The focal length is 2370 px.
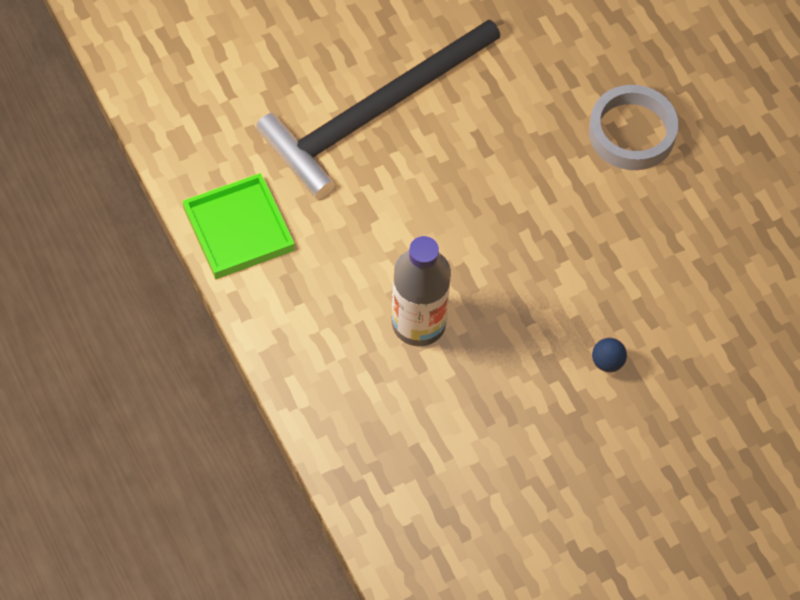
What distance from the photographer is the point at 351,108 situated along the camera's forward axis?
261.4 cm

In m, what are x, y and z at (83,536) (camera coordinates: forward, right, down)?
(3.390, -0.453, 0.339)

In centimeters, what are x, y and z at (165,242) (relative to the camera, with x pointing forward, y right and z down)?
(361.6, -35.8, -8.8)

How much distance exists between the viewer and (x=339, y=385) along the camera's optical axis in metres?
2.483

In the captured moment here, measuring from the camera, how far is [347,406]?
2472 mm

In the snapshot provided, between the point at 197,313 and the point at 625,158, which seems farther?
the point at 197,313

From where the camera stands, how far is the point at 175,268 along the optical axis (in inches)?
141.55

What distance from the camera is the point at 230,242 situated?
2.555 meters

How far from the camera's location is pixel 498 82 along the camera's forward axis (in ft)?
8.735

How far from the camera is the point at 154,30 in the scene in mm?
2683

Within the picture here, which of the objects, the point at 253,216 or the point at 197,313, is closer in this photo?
the point at 253,216

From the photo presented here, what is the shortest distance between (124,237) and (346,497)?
4.211 feet

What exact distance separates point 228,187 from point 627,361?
0.471 m

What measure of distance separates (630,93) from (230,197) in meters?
0.460

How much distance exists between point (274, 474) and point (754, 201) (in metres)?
1.081

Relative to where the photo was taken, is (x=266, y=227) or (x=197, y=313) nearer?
(x=266, y=227)

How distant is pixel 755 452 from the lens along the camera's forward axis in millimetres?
2459
